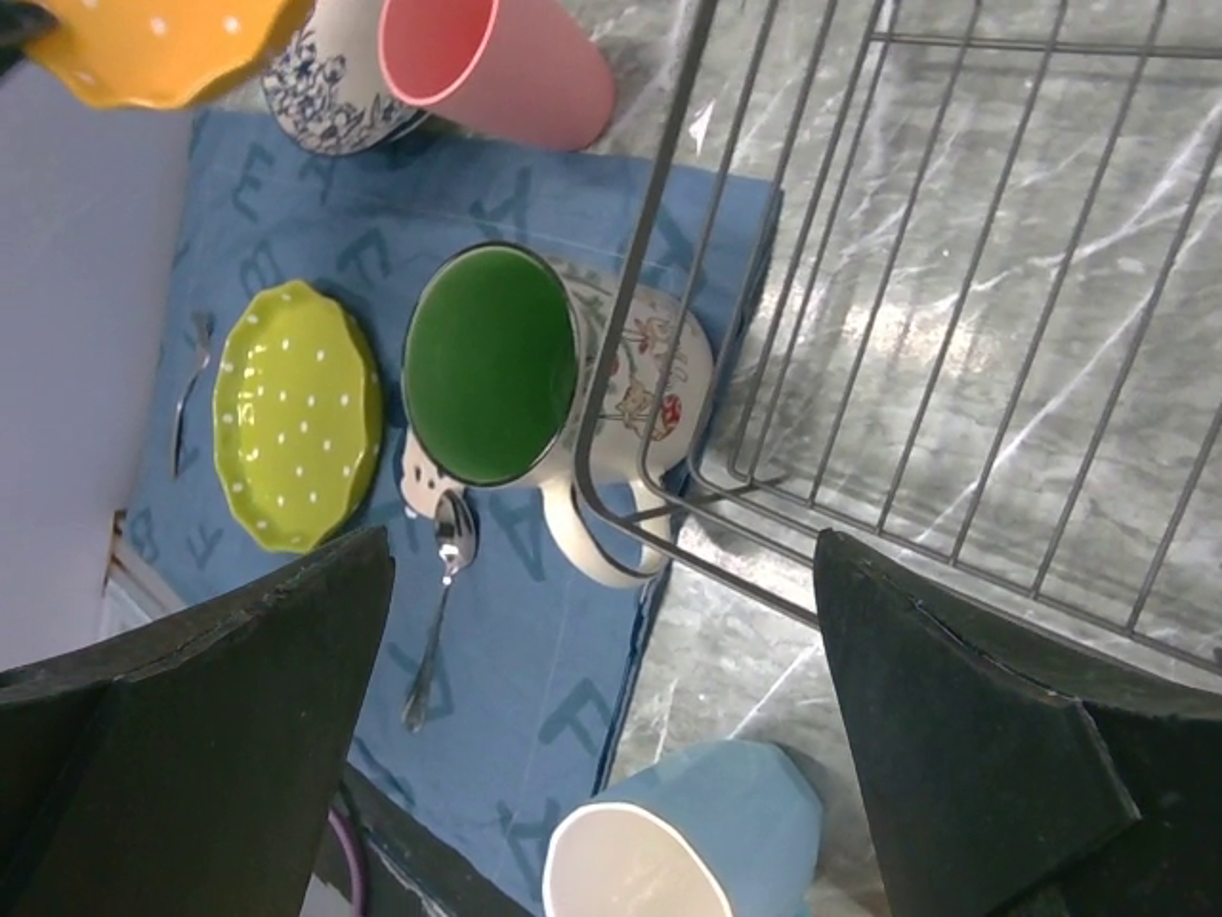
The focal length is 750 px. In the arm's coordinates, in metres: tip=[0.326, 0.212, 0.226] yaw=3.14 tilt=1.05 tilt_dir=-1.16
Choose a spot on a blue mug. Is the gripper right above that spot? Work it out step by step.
Blue mug: at (711, 831)
Where the gripper would land: (902, 515)
Error right in the image ≈ -0.041 m
Error up in the image ≈ -0.110 m
Image right, in the arm's axes = (cos(yaw), sin(yaw)) = (cos(3.14), sin(3.14)) = (-1.000, 0.002)
Image up, in the arm's axes = (-sin(yaw), cos(yaw)) = (-0.002, -1.000)
Move = error right * image right + error up * image up = -0.041 * (-1.000, 0.002) + (-0.110) * (-0.002, -1.000) = (0.041, 0.110) m
New position = tip + move = (0.326, 0.212) + (0.041, 0.110) = (0.367, 0.322) m
Distance to move = sqrt(0.041^2 + 0.110^2) = 0.117 m
Lined up (within 0.02 m)? 0.117 >= 0.02, so no
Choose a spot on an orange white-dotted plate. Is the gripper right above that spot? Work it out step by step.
Orange white-dotted plate: at (121, 52)
Where the gripper would land: (902, 515)
Error right in the image ≈ -0.324 m
Error up in the image ≈ 0.227 m
Image right, in the arm's axes = (cos(yaw), sin(yaw)) = (cos(3.14), sin(3.14)) = (-1.000, 0.002)
Image up, in the arm's axes = (-sin(yaw), cos(yaw)) = (-0.002, -1.000)
Move = error right * image right + error up * image up = -0.324 * (-1.000, 0.002) + 0.227 * (-0.002, -1.000) = (0.324, -0.228) m
New position = tip + move = (0.326, 0.212) + (0.324, -0.228) = (0.650, -0.016) m
Distance to move = sqrt(0.324^2 + (-0.228)^2) = 0.396 m
Lined up (within 0.02 m)? 0.396 >= 0.02, so no
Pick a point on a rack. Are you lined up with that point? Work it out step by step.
Rack: at (974, 381)
Where the gripper would land: (902, 515)
Error right in the image ≈ 0.030 m
Error up in the image ≈ 0.055 m
Image right, in the arm's axes = (cos(yaw), sin(yaw)) = (cos(3.14), sin(3.14)) = (-1.000, 0.002)
Image up, in the arm's axes = (-sin(yaw), cos(yaw)) = (-0.002, -1.000)
Move = error right * image right + error up * image up = 0.030 * (-1.000, 0.002) + 0.055 * (-0.002, -1.000) = (-0.030, -0.055) m
New position = tip + move = (0.326, 0.212) + (-0.030, -0.055) = (0.296, 0.157) m
Distance to move = sqrt((-0.030)^2 + (-0.055)^2) = 0.063 m
Lined up (within 0.02 m)? 0.063 >= 0.02, so no
